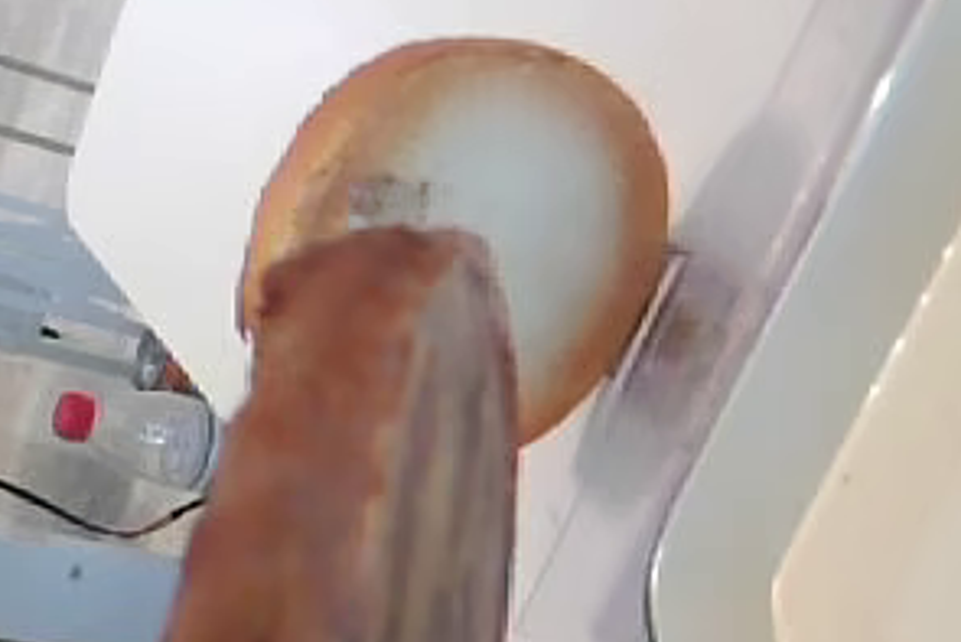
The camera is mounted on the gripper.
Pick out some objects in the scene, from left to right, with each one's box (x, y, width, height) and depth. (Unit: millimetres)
- red round object: [52, 391, 49, 52]; 1104 mm
- round bread bun: [238, 39, 430, 404]; 333 mm

